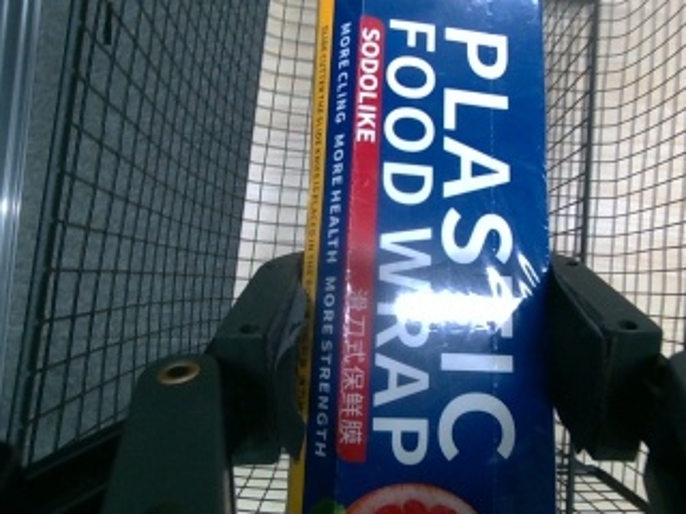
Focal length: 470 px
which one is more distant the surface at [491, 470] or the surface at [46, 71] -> The surface at [46, 71].
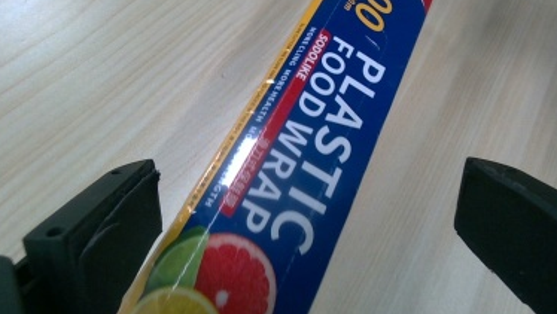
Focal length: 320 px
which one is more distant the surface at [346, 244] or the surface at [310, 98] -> The surface at [346, 244].
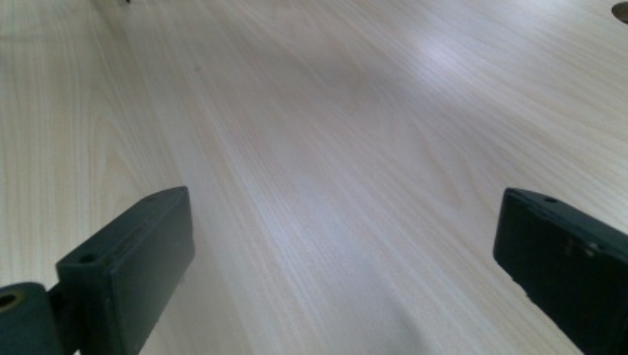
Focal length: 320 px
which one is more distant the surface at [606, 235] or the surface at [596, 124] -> The surface at [596, 124].
